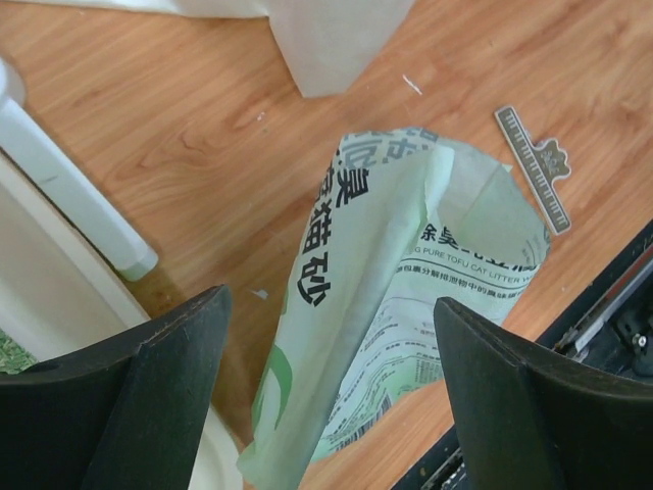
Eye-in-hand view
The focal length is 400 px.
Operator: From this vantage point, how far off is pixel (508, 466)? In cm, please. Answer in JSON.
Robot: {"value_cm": 8.2}
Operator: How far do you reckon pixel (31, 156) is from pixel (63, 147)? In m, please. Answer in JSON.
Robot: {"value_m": 0.029}
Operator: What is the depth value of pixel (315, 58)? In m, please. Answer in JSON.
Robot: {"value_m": 0.285}
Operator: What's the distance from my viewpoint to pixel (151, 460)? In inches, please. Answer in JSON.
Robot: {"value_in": 3.4}
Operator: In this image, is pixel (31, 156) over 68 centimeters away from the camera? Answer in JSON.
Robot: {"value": false}
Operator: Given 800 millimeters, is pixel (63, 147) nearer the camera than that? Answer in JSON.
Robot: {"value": true}
